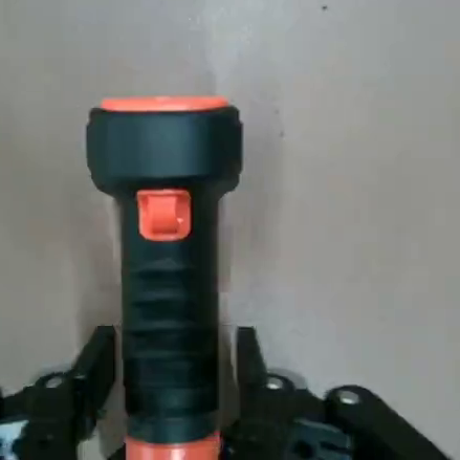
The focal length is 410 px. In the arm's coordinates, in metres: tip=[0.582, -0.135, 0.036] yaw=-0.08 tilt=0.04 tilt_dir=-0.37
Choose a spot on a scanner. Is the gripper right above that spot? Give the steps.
Scanner: pixel (168, 303)
Going straight down, the gripper lands at: (177, 346)
Error right in the image ≈ 0.000 m
Error up in the image ≈ 0.029 m
Image right, in the arm's axes = (cos(yaw), sin(yaw)) = (cos(-0.08), sin(-0.08)) = (0.997, -0.080)
Image up, in the arm's axes = (-sin(yaw), cos(yaw)) = (0.080, 0.997)
Move = error right * image right + error up * image up = 0.000 * (0.997, -0.080) + 0.029 * (0.080, 0.997) = (0.002, 0.029) m
Goal = tip + move = (0.582, -0.135) + (0.002, 0.029) = (0.584, -0.106) m
Length of the move = sqrt(0.002^2 + 0.029^2) = 0.029 m
Lined up (within 0.02 m)? 0.029 >= 0.02, so no
